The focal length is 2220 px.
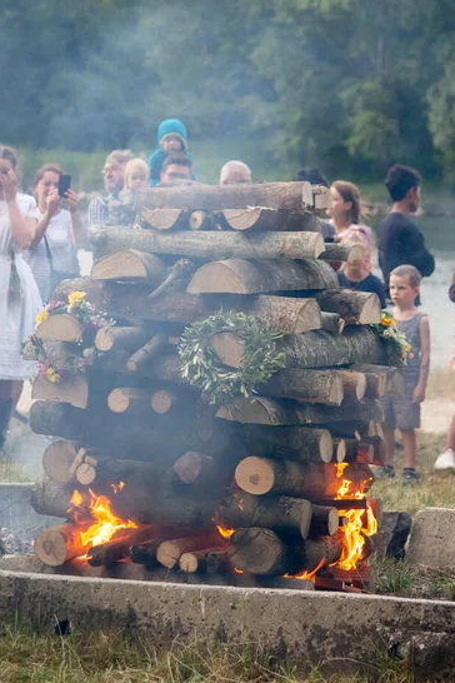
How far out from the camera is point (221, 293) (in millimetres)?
9602

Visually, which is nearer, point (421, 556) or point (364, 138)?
point (421, 556)

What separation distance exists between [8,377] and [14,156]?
63.1 inches

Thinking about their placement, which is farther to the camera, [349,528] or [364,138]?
[364,138]

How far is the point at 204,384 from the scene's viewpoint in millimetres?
9219

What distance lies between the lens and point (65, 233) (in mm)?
18410

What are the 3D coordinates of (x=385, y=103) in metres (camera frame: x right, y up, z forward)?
(5.66, 8.53, 79.54)

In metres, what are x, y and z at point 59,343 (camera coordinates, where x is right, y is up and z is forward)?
(-0.75, -0.01, 9.95)

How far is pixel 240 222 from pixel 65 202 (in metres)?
6.67

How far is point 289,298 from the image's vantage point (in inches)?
373

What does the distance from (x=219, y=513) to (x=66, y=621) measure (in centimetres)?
112

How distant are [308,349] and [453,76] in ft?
215

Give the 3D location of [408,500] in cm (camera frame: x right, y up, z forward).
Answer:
(113, -99, 1386)

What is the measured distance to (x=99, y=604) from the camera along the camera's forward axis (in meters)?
8.60

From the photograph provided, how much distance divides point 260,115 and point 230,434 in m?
64.1

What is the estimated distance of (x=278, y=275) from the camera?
31.9 feet

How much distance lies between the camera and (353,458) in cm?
1051

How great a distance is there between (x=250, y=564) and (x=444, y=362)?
2254cm

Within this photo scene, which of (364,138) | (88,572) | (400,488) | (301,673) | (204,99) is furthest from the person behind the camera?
(364,138)

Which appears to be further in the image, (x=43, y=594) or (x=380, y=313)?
(x=380, y=313)

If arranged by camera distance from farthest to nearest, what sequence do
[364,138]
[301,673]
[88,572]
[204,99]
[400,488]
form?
1. [364,138]
2. [204,99]
3. [400,488]
4. [88,572]
5. [301,673]

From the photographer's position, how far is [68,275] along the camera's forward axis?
728 inches

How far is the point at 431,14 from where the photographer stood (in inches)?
3035
